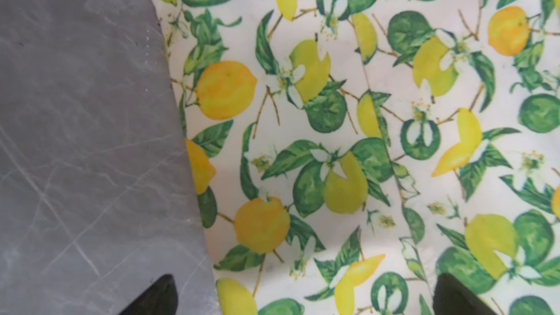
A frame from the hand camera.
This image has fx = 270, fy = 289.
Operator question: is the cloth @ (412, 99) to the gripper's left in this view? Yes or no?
No

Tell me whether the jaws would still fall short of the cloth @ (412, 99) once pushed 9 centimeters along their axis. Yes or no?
No

